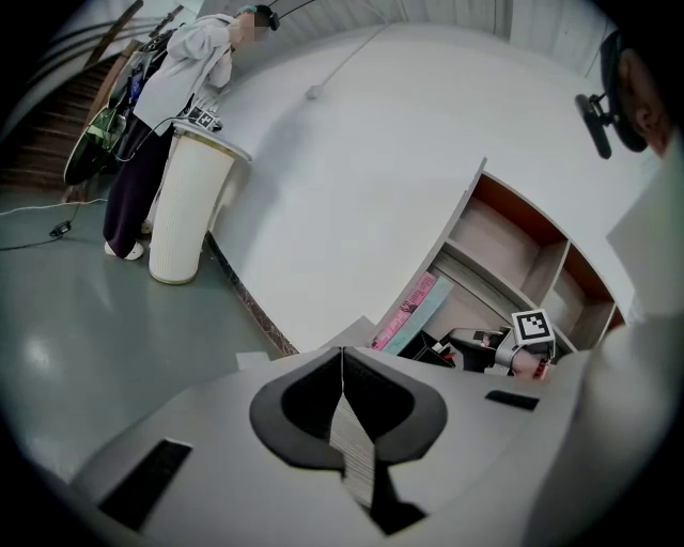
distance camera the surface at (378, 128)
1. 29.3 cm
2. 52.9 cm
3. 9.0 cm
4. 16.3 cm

2

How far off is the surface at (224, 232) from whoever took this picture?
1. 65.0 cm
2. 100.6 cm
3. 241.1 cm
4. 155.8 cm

2

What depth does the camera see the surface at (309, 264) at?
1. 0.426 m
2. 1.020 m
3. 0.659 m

3

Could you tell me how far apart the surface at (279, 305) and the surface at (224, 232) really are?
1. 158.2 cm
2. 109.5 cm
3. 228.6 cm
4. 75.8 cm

4

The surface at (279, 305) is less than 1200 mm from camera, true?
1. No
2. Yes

2

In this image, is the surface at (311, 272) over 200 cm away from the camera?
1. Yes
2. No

2

